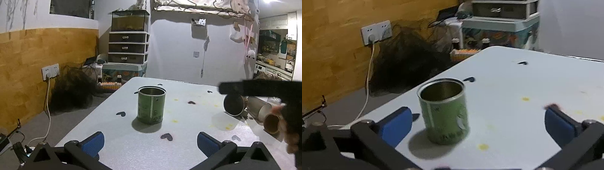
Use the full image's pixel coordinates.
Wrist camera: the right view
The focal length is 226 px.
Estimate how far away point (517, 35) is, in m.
1.046
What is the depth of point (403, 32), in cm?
95.5
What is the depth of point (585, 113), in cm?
36.6
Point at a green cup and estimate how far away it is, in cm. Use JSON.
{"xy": [444, 111], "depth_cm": 30.4}
